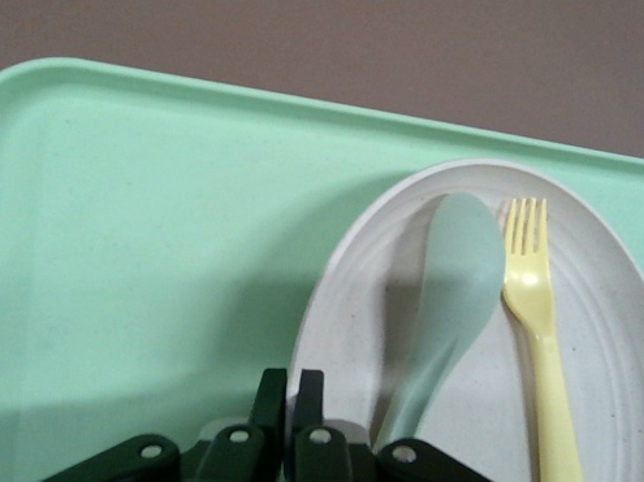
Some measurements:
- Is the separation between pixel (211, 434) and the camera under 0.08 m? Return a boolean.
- false
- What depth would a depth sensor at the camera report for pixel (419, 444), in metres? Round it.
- 0.11 m
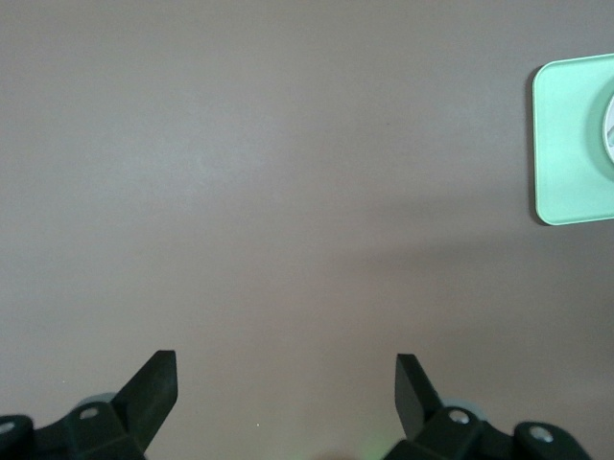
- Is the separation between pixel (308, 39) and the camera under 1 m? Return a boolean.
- true
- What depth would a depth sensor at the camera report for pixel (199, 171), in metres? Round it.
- 0.63 m
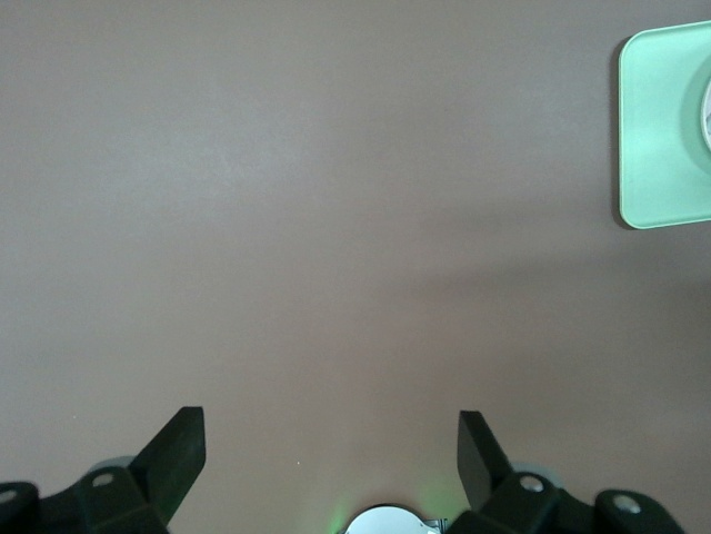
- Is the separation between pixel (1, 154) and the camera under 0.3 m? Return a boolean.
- false
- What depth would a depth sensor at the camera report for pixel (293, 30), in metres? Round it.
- 0.58 m
